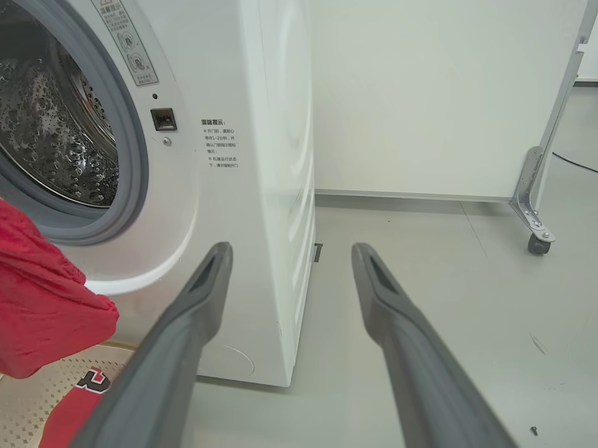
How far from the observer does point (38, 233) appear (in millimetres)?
292

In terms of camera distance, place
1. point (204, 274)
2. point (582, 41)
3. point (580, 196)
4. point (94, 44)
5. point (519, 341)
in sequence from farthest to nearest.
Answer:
point (580, 196)
point (582, 41)
point (519, 341)
point (94, 44)
point (204, 274)

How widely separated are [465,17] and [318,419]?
2.913 ft

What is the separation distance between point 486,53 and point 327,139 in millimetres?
420

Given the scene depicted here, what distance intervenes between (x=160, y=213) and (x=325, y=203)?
0.81 metres

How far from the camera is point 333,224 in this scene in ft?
3.28

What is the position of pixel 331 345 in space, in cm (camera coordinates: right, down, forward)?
(6.5, 24.8, 61.2)

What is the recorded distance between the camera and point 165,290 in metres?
0.40

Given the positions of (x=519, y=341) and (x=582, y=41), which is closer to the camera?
(x=519, y=341)

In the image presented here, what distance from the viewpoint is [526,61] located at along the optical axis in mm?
746

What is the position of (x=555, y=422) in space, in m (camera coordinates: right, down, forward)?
(0.415, 0.320, 0.473)

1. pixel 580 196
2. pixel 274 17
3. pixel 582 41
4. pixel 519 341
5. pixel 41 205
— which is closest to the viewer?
pixel 274 17

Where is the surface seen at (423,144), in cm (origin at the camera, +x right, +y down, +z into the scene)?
(34.2, -22.0, 88.1)

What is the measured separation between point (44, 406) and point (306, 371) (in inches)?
18.25

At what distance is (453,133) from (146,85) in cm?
80.4

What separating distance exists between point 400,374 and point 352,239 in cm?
86.1

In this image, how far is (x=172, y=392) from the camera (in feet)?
0.19

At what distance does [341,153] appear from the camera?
0.93 m

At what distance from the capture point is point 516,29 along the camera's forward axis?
716 mm

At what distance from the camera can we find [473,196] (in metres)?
0.94

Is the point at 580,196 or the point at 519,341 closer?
the point at 519,341

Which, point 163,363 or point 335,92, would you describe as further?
point 335,92

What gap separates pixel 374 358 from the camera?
0.59 meters
